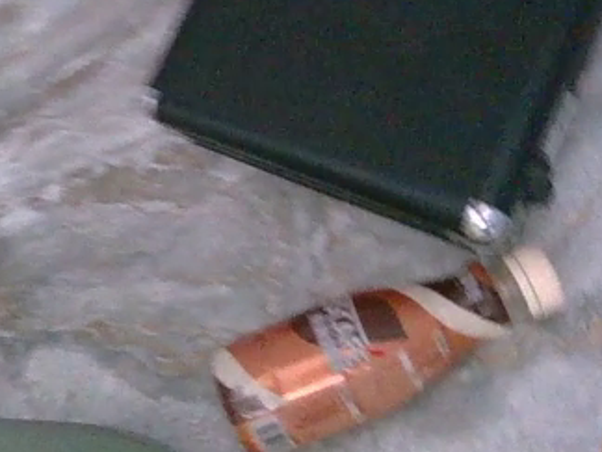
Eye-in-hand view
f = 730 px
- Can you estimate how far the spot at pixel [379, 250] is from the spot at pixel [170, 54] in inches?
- 6.1 in
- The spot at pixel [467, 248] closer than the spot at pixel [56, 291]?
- yes
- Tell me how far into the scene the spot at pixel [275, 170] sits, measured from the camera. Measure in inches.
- 15.0 in
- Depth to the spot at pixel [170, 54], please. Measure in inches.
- 15.3 in
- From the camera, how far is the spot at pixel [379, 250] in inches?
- 15.6 in
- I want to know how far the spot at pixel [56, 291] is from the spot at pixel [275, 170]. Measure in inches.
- 7.1 in
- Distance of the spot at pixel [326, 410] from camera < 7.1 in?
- no
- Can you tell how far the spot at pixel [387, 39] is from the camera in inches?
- 13.7 in
